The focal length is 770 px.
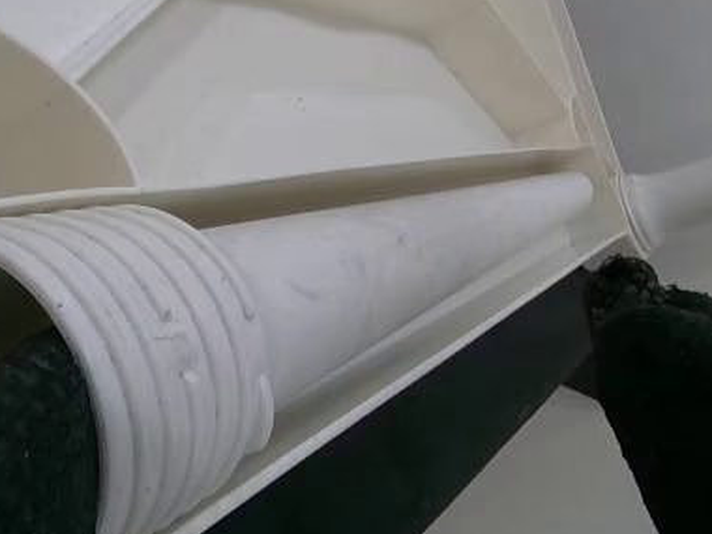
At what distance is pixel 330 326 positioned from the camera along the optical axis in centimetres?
12.0

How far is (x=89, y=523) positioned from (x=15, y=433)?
14 mm

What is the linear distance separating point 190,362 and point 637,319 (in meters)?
0.053

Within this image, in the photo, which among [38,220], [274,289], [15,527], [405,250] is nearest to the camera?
[15,527]

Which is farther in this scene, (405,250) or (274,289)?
(405,250)

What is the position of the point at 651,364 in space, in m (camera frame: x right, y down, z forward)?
(0.033, 0.011, 0.088)

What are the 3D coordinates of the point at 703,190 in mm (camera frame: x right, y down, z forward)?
(215, -47, 486)

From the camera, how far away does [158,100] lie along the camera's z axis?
0.502ft

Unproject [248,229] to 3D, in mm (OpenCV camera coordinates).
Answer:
(-17, -6, 116)

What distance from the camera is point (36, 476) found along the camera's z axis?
67 mm

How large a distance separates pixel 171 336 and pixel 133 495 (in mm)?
18

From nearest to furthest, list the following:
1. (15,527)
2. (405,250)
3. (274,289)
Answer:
(15,527) → (274,289) → (405,250)

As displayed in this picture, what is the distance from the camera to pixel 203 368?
8.8 cm

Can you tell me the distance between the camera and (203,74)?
0.541ft

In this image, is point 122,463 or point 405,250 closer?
point 122,463

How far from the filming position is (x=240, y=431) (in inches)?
3.79

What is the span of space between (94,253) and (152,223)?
0.014 m

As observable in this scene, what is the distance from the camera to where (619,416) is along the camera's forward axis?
0.311 ft

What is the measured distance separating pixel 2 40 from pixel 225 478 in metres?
0.068

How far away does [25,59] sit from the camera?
0.107m

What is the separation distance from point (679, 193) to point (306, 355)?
1.444 feet

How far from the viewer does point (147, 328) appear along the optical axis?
8.2 cm
